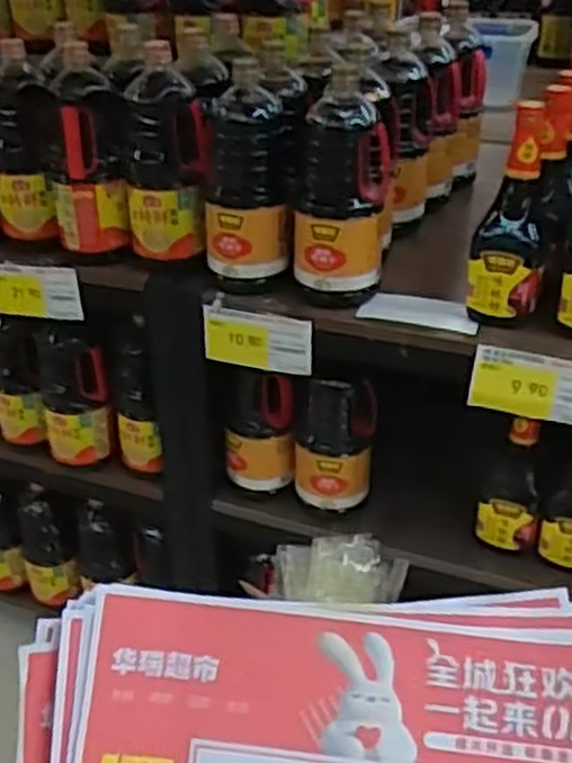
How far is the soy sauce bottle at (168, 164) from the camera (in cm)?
115.5
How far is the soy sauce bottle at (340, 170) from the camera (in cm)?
107.2
